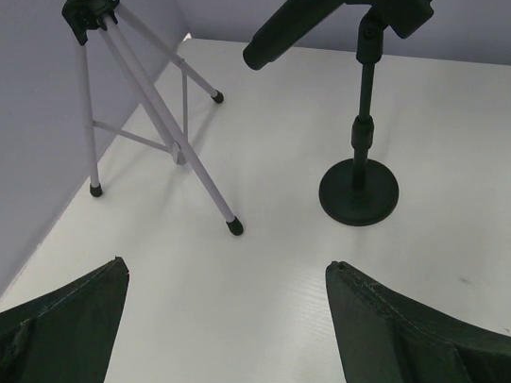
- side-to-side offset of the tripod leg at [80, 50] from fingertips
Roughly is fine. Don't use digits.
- Eighteen centimetres left.
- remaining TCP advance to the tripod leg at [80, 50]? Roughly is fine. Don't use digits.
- Thirty-four centimetres.
